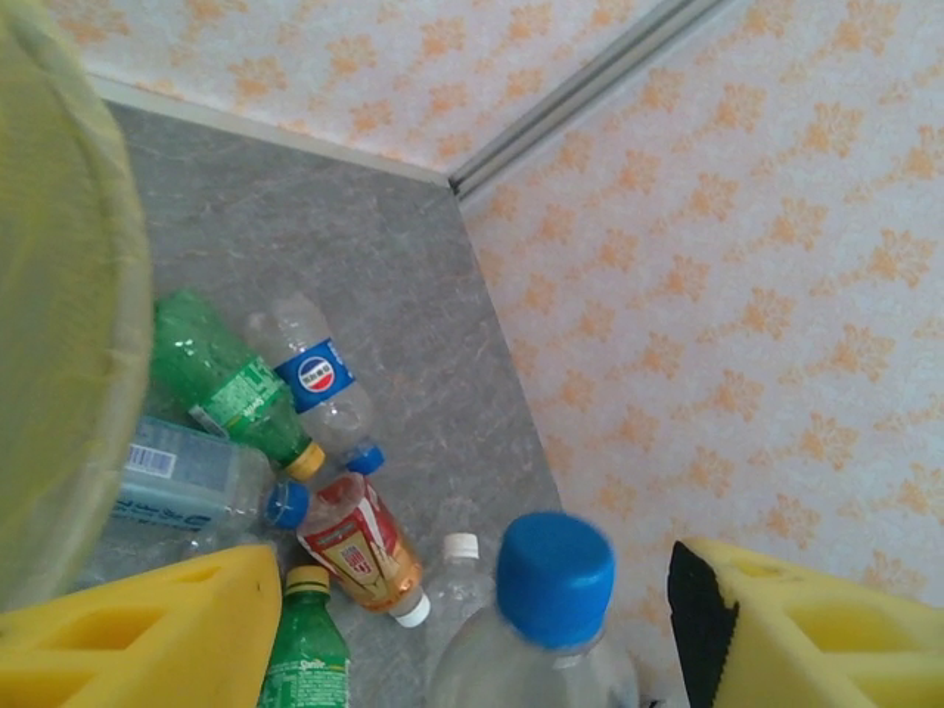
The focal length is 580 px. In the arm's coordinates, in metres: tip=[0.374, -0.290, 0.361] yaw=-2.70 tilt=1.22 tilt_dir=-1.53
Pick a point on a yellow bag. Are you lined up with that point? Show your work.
Yellow bag: pixel (59, 325)
Spot straight below the gripper: left of the image
Offset right in the image ≈ -0.058 m (measured parallel to the ground, though from here the point appears right of the landing spot)
Offset up in the image ≈ 0.065 m
Image right, in the arm's axes = (cos(yaw), sin(yaw)) = (cos(-2.70), sin(-2.70)) = (-0.904, -0.427)
Image up, in the arm's axes = (-sin(yaw), cos(yaw)) = (0.427, -0.904)
Move = offset right · image right + offset up · image up = -0.058 · (-0.904, -0.427) + 0.065 · (0.427, -0.904) = (0.080, -0.034) m
New position = tip + move = (0.374, -0.290) + (0.080, -0.034) = (0.454, -0.324) m
Length of the move = √(0.080² + (-0.034)²) = 0.087 m
Lined up (within 0.02 m)? 0.087 ≥ 0.02, so no
